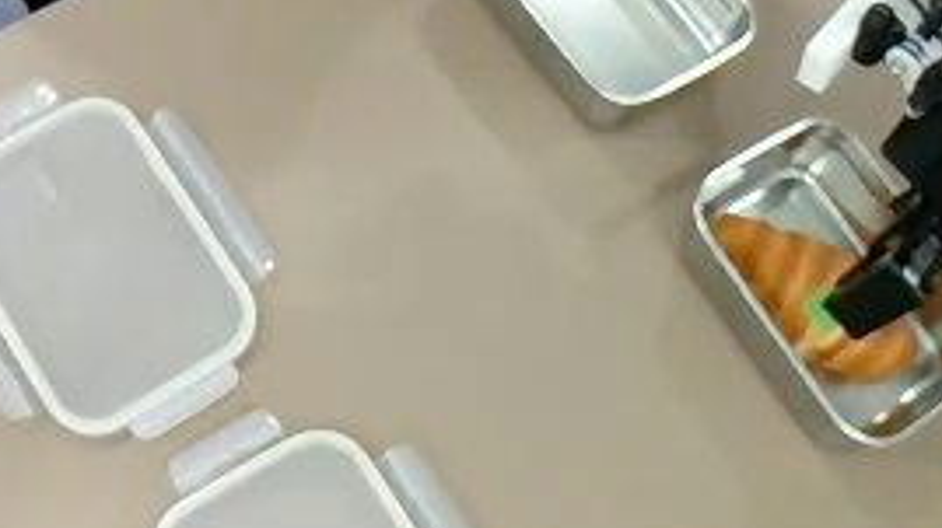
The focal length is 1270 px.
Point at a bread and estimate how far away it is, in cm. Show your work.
Location: (789, 267)
Edges: (774, 323), (853, 259)
Size in the image = √((853 − 774)² + (323 − 259)²) = 102 px
Actual size ≈ 6.1 cm
Distance from the camera = focal length × actual size ÷ size in the image = 1270 × 6.1 ÷ 102 = 76.0 cm
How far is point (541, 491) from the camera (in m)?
0.70
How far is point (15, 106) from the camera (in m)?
0.71
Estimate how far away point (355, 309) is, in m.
0.71
